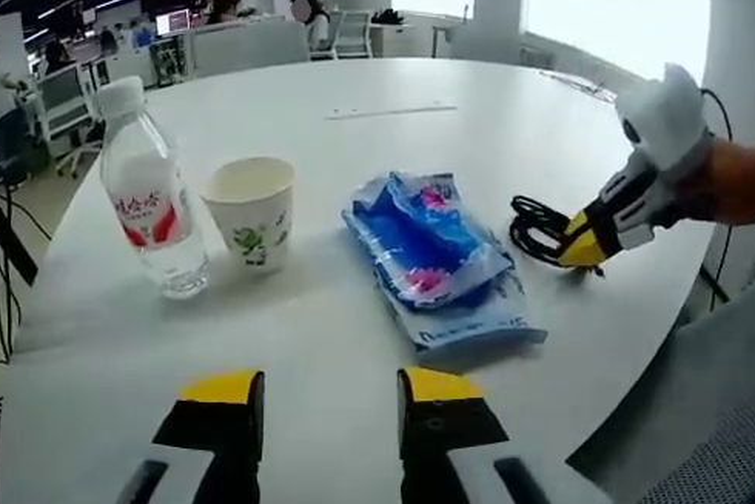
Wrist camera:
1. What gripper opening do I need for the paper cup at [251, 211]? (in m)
0.063 m
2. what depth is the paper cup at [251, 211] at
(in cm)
Depth: 22.5 cm.
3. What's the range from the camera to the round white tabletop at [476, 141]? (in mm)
The camera is 493 mm from the round white tabletop at [476, 141].
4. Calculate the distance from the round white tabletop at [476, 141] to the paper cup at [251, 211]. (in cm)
Roughly 42.5 cm.
